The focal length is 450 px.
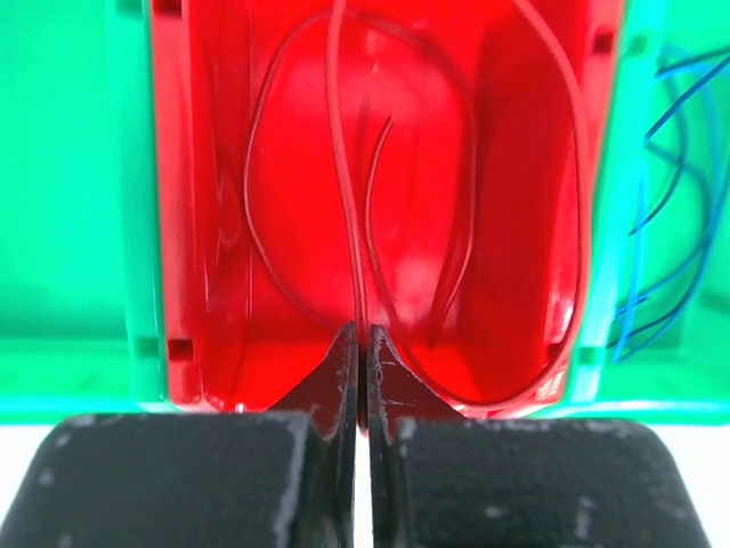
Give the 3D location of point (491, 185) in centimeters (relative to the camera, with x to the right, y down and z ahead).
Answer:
(4.9, -3.7, 17.8)

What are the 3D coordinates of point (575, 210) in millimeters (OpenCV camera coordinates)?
(60, -19, 128)

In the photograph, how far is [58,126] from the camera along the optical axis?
175 mm

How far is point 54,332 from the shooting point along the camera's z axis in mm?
194

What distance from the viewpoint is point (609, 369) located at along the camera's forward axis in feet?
0.683

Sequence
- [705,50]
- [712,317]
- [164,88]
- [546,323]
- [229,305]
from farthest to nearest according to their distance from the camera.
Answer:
[712,317] → [705,50] → [229,305] → [546,323] → [164,88]

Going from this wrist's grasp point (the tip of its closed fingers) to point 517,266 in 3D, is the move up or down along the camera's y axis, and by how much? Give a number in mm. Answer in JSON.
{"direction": "up", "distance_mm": 21}

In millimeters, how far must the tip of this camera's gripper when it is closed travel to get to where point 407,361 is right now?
65

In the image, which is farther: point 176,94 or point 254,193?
point 254,193

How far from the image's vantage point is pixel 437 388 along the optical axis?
18.6 centimetres

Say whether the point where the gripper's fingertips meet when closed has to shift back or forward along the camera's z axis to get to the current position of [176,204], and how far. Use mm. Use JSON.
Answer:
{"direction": "back", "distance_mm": 33}

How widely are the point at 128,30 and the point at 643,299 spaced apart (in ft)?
0.777

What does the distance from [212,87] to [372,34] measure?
81 mm

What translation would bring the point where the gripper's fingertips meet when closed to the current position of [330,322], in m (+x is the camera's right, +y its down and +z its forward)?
(-0.016, 0.003, 0.057)

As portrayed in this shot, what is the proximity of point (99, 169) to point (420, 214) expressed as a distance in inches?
5.32

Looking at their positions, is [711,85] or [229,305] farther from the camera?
[711,85]

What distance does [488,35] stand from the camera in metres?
0.177

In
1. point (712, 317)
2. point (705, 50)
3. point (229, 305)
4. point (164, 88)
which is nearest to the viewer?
point (164, 88)

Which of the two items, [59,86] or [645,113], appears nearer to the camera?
[645,113]

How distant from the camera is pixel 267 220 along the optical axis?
193mm

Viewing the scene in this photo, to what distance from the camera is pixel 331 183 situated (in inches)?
7.56

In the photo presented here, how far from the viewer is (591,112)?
0.122 meters

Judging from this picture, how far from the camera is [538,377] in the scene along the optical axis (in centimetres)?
14.0

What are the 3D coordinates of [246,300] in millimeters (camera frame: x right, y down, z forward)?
(-54, 10, 198)

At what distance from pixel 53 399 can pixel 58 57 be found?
12.9 centimetres

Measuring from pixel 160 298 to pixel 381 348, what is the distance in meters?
0.062
